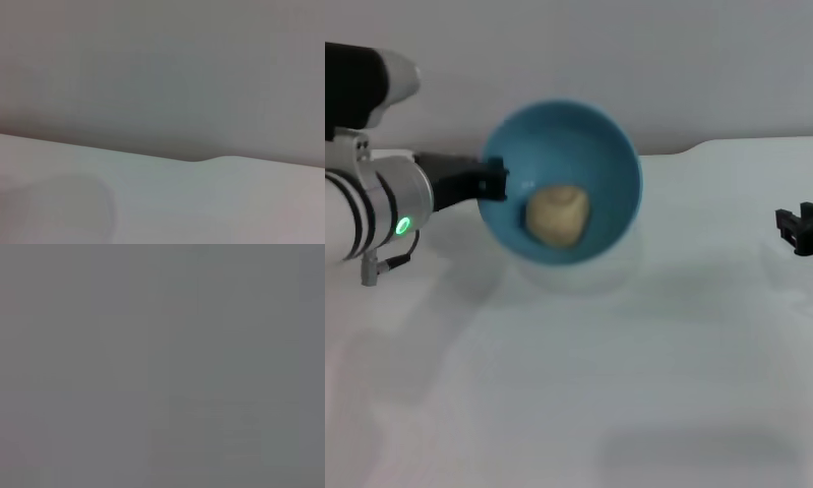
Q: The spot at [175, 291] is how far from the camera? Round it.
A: about 35 cm
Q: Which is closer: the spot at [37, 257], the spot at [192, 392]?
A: the spot at [37, 257]
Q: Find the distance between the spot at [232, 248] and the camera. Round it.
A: about 35 cm
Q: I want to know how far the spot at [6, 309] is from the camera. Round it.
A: about 32 cm
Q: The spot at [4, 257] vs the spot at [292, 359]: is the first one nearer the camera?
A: yes
